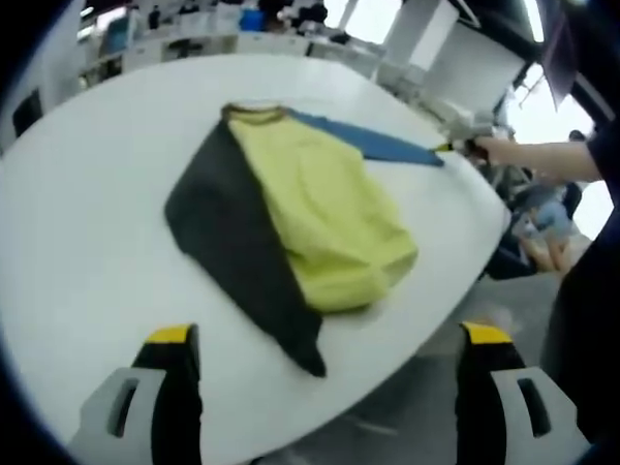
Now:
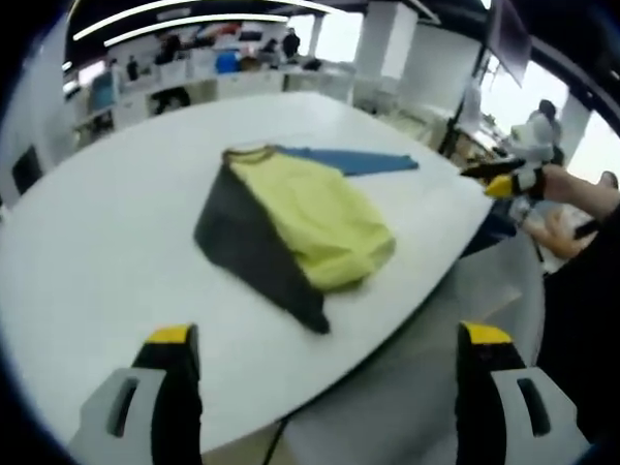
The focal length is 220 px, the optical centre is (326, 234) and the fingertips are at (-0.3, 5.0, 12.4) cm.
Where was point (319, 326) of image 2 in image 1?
[309, 363]
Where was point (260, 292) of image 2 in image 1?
[237, 302]
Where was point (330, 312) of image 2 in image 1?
[326, 342]
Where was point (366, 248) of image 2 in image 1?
[381, 258]
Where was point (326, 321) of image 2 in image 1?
[320, 355]
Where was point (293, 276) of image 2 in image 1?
[284, 285]
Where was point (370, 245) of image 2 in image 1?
[386, 255]
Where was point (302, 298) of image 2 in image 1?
[292, 318]
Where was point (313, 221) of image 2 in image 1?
[319, 213]
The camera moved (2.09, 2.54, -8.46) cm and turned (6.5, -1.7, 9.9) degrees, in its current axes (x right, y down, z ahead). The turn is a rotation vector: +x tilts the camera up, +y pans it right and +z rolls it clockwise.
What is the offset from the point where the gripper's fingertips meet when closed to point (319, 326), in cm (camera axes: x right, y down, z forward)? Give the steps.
Match in image 1: (309, 363)
Lens distortion: too large to triangulate
Estimated depth ~ 23.7 cm
Right of the camera ~ -0.9 cm
Down from the camera ~ 10.5 cm
From the fingertips = (right, down, depth) - fingertips = (-0.9, 10.5, 23.7) - (-0.3, 5.0, 12.4) = (-0.6, 5.5, 11.3) cm
Is that point where the fingertips would close? no
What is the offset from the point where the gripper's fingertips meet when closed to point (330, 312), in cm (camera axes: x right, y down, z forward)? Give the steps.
Match in image 1: (326, 342)
Lens distortion: small
Without the rotation = (326, 342) rotated by (-6.5, 1.7, -9.9) degrees = (355, 373)
Disparity in y = 373 - 312 = 61 px
Pixels from centre = 373 - 234 = 139 px
Depth = (focal length * move down - pixels from centre * move ahead) / disparity = (220 * 2.54 - 139 * (-8.46)) / 61 = (558.8 - (-1175.94)) / 61 = 1734.74 / 61 = 28.4 cm
Right of the camera ~ 0.4 cm
Down from the camera ~ 10.5 cm
From the fingertips = (right, down, depth) - fingertips = (0.4, 10.5, 28.4) - (-0.3, 5.0, 12.4) = (0.7, 5.5, 16.0) cm
Is that point where the fingertips would close? no
